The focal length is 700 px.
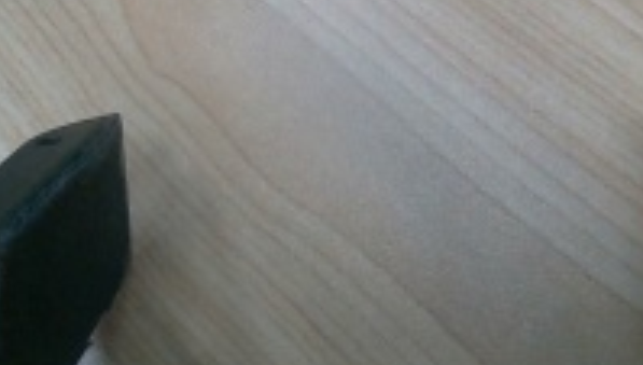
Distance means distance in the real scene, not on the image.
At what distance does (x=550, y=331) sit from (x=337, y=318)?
1.19 inches

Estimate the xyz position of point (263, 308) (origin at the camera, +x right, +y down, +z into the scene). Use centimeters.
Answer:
(-0.8, 1.8, 10.2)

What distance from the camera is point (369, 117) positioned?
11.4 centimetres

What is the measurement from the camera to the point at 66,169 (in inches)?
3.03

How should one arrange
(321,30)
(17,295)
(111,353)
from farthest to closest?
(321,30) > (111,353) > (17,295)

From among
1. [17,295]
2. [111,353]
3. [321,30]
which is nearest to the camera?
[17,295]

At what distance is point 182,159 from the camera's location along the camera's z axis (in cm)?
11.2

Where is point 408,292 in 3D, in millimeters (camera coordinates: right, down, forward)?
(13, 16, 103)

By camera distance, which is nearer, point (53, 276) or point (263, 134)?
point (53, 276)

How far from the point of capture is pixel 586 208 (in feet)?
0.35

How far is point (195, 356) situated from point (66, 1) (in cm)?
6.8

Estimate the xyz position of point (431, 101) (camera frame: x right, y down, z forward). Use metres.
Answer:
(0.018, -0.013, 0.115)

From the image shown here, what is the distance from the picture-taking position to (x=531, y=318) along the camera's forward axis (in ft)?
0.33

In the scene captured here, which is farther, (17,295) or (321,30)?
(321,30)

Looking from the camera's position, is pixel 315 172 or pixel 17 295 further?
pixel 315 172

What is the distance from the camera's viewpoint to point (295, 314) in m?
0.10

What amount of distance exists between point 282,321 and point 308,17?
0.174ft

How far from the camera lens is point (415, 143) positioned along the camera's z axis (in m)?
0.11

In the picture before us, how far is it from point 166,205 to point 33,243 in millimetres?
40

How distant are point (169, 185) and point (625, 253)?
70 mm

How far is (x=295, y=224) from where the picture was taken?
4.23 inches

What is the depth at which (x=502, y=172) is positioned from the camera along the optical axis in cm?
11.0
